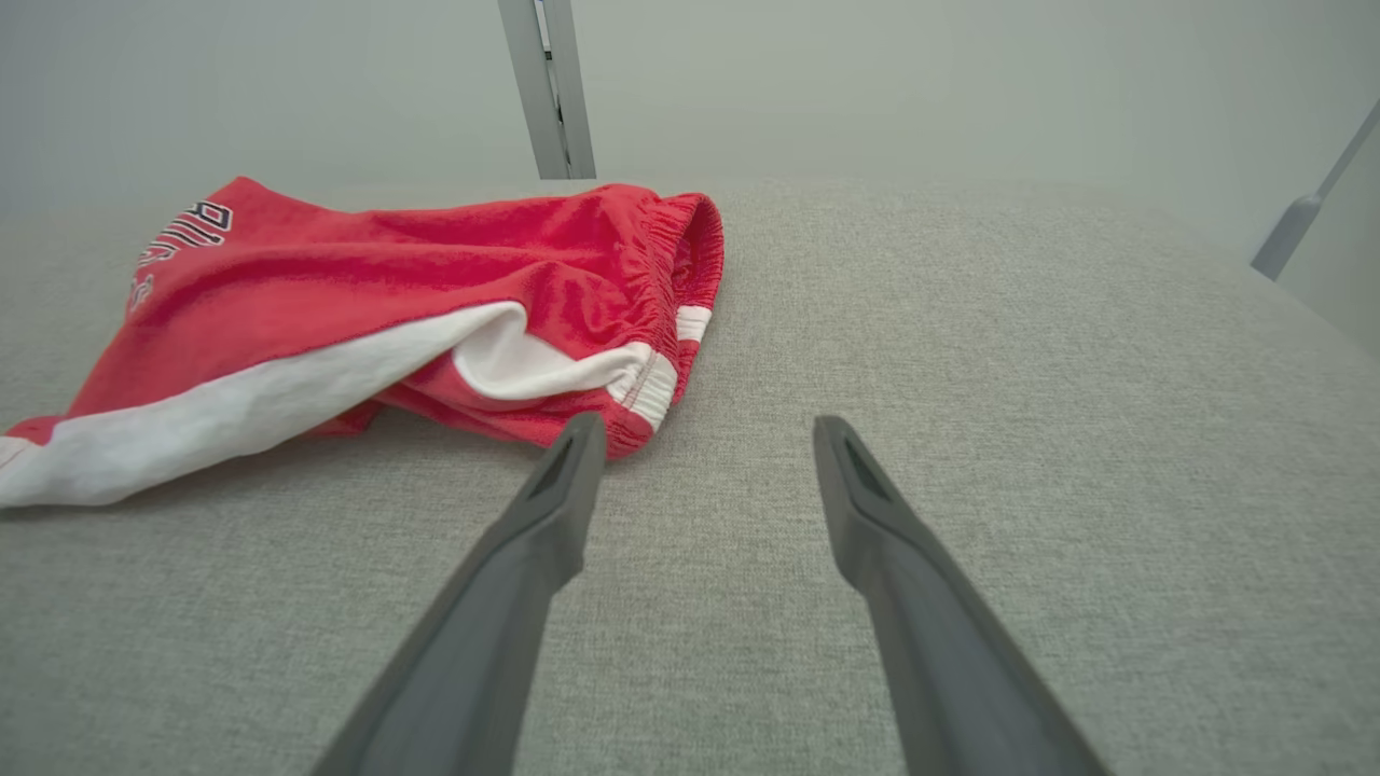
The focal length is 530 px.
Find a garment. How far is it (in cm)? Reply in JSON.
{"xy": [500, 316], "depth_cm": 16.0}
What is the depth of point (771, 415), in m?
0.197
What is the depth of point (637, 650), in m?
0.142
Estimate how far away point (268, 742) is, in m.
0.130
